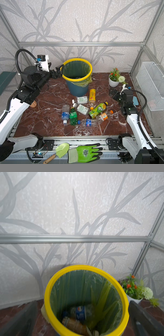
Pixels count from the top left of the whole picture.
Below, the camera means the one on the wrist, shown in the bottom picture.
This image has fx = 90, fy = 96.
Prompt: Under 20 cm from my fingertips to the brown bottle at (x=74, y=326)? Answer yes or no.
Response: No.

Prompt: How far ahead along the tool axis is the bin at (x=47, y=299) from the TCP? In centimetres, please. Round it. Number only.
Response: 12

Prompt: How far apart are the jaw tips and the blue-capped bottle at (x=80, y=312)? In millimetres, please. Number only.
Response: 389

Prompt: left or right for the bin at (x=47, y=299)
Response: left

